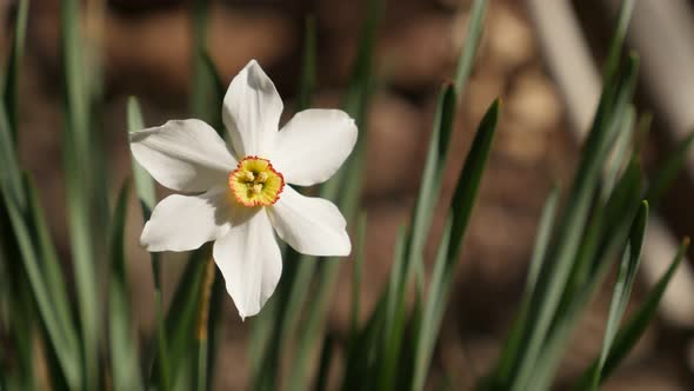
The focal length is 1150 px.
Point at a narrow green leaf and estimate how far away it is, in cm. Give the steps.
Position in the image: (429, 180)
Edge pixels: (401, 296), (451, 86)
Span in pixels = sqrt((451 - 401)^2 + (296 - 86)^2) = 216 px
True span: about 6.3 cm
Depth = focal length * true span / span in pixels = 1150 * 6.3 / 216 = 33.5 cm
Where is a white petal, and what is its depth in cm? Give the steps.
Position in the image: (249, 263)
Edge pixels: (248, 316), (252, 214)
Span in pixels = sqrt((252 - 248)^2 + (316 - 214)^2) = 102 px
True span: about 2.5 cm
Depth = focal length * true span / span in pixels = 1150 * 2.5 / 102 = 28.2 cm
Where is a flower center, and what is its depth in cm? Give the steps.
Position in the image: (255, 183)
Edge pixels: (231, 173), (281, 191)
Span in pixels = sqrt((281 - 231)^2 + (191 - 173)^2) = 53 px
True span: about 1.4 cm
Depth = focal length * true span / span in pixels = 1150 * 1.4 / 53 = 30.4 cm
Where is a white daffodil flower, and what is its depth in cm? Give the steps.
Position in the image: (248, 185)
Edge pixels: (185, 249), (321, 110)
Span in pixels = sqrt((321 - 185)^2 + (249 - 110)^2) = 194 px
True span: about 4.9 cm
Depth = focal length * true span / span in pixels = 1150 * 4.9 / 194 = 29.0 cm
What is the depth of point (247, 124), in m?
0.292
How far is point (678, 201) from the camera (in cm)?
47.7
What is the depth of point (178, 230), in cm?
28.5
